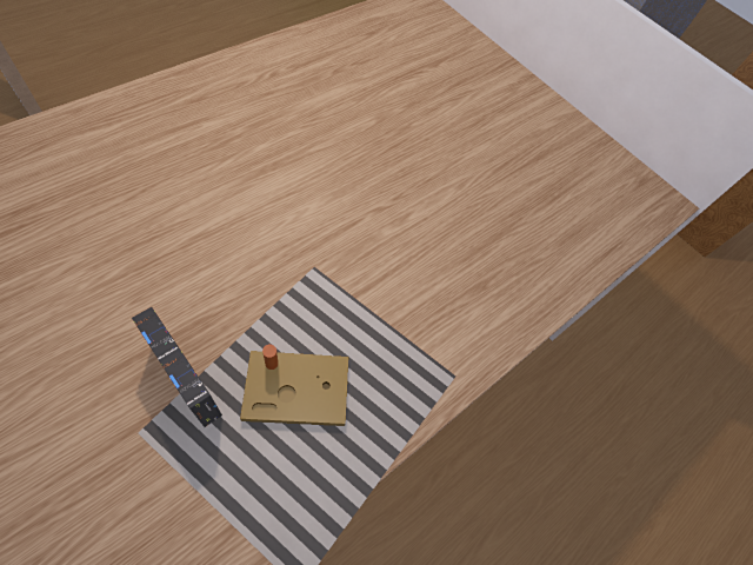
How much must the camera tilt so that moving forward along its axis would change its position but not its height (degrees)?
60 degrees.
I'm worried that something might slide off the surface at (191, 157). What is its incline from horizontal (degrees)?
0 degrees.
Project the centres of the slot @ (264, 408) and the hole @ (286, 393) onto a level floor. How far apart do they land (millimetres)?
48mm.
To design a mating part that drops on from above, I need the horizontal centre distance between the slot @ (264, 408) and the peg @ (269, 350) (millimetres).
87mm.
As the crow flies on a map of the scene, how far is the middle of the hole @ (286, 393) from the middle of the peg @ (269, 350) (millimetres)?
68mm.
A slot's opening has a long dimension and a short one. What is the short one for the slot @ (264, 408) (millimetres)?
20mm.
